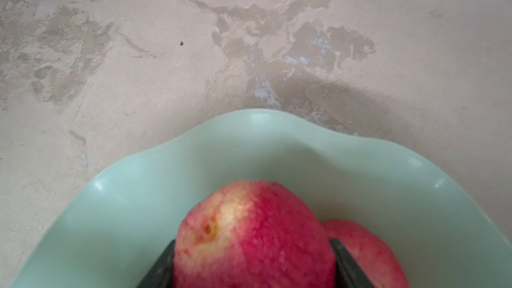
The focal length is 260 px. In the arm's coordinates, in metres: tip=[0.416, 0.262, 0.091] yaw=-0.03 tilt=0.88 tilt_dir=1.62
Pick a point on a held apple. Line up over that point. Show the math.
Held apple: pixel (246, 285)
Spot straight below the gripper: (252, 258)
Error right in the picture ~ 0.001 m
Error up in the picture ~ -0.003 m
Picture right, in the arm's axes = (cos(yaw), sin(yaw)) = (cos(-0.03), sin(-0.03)) = (1.000, -0.030)
Picture up, in the arm's axes = (-sin(yaw), cos(yaw)) = (0.030, 1.000)
Move = error right * picture right + error up * picture up = 0.001 * (1.000, -0.030) + (-0.003) * (0.030, 1.000) = (0.001, -0.003) m
New position = tip + move = (0.416, 0.262) + (0.001, -0.003) = (0.417, 0.259) m
Length of the move = sqrt(0.001**2 + (-0.003)**2) = 0.003 m
Lined up before the move (within 0.02 m)? 0.003 < 0.02, so yes
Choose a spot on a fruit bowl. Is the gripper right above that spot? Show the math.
Fruit bowl: pixel (114, 225)
Spot straight below the gripper: (252, 258)
Error right in the picture ~ -0.067 m
Error up in the picture ~ 0.011 m
Picture right, in the arm's axes = (cos(yaw), sin(yaw)) = (cos(-0.03), sin(-0.03)) = (1.000, -0.030)
Picture up, in the arm's axes = (-sin(yaw), cos(yaw)) = (0.030, 1.000)
Move = error right * picture right + error up * picture up = -0.067 * (1.000, -0.030) + 0.011 * (0.030, 1.000) = (-0.067, 0.013) m
New position = tip + move = (0.416, 0.262) + (-0.067, 0.013) = (0.349, 0.275) m
Length of the move = sqrt((-0.067)**2 + 0.013**2) = 0.068 m
Lined up (within 0.02 m)? 0.068 >= 0.02, so no
